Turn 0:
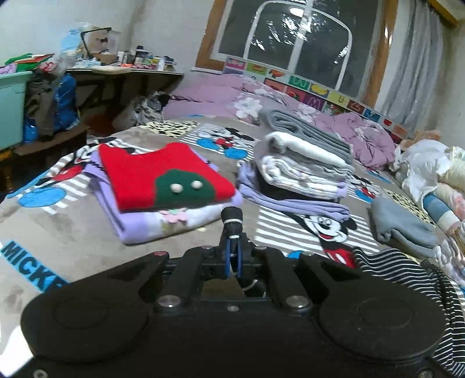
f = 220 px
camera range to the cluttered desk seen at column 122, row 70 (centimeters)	81.0
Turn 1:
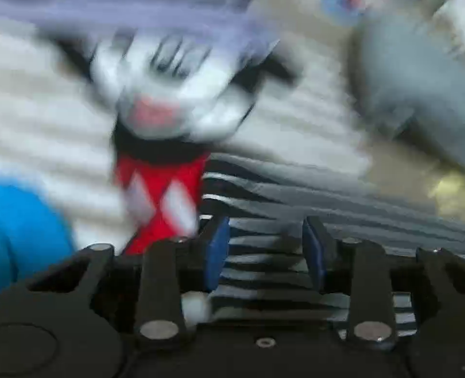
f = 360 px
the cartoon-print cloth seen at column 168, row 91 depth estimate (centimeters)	20.8
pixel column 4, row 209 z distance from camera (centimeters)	12.8
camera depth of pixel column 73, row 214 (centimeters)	14.2
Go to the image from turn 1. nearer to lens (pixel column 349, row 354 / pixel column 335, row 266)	pixel column 349, row 354
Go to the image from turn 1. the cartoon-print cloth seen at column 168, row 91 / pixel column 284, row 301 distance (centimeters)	13.6
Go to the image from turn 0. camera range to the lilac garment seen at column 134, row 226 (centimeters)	24.4
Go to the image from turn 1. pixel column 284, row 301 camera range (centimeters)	14.4
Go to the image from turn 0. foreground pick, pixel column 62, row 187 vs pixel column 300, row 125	pixel column 62, row 187
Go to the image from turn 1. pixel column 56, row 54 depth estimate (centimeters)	18.9
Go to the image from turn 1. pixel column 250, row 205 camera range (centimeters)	16.8
